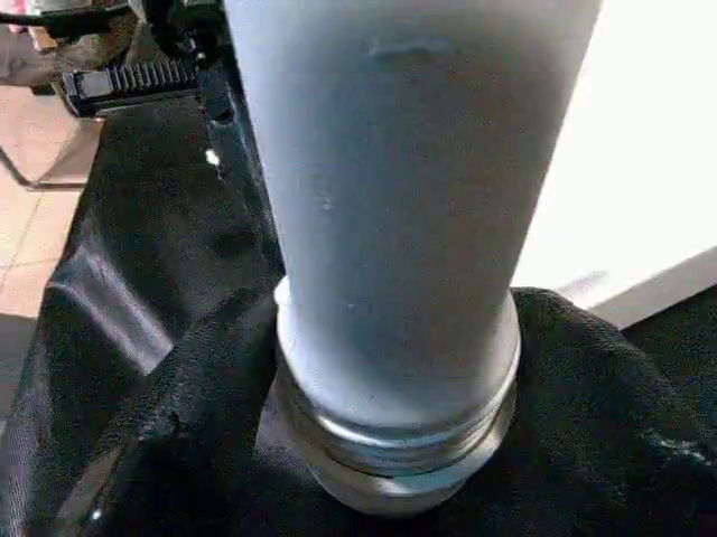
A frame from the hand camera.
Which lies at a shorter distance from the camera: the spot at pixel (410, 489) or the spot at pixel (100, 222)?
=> Pretty sure it's the spot at pixel (410, 489).
